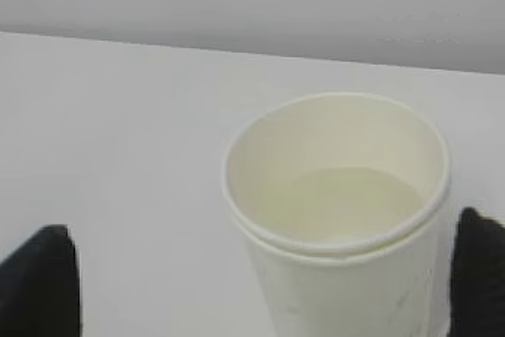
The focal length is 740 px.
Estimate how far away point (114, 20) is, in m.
0.52
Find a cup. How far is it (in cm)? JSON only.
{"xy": [335, 178], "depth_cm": 27.3}
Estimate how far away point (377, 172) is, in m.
0.27
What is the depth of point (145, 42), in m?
0.52
